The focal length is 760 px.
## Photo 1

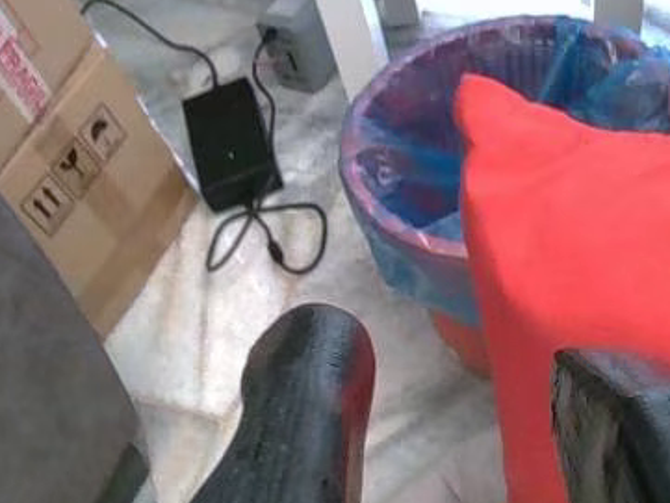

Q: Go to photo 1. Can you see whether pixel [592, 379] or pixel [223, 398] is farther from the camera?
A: pixel [223, 398]
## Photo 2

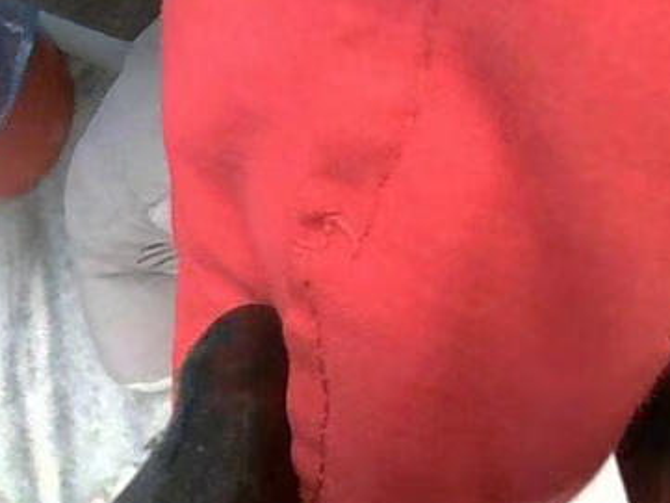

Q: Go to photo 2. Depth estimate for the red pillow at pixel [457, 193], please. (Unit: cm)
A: 5.8
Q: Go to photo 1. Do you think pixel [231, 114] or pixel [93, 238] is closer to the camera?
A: pixel [93, 238]
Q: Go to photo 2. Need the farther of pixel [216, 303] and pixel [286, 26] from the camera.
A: pixel [216, 303]
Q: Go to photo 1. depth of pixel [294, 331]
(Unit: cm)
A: 9.3
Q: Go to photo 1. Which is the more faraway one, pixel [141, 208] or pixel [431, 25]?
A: pixel [431, 25]
